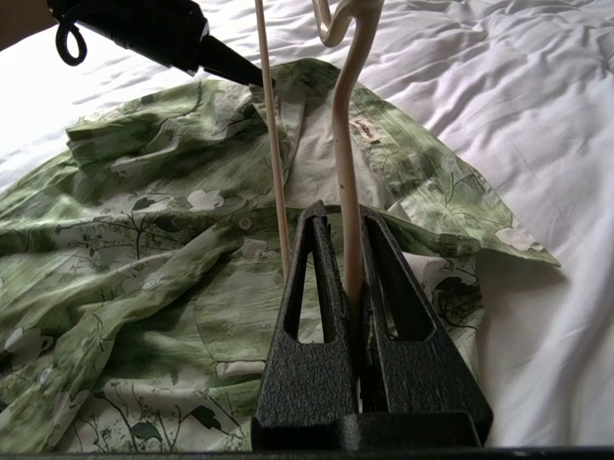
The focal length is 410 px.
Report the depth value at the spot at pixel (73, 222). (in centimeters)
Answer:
40.9 cm
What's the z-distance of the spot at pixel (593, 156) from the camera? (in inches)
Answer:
14.4 in
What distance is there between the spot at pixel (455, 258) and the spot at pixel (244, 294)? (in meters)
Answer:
0.171 m
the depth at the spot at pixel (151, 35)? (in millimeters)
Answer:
386 mm
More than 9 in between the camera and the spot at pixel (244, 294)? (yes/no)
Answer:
yes
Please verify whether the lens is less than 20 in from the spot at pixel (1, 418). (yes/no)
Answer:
yes
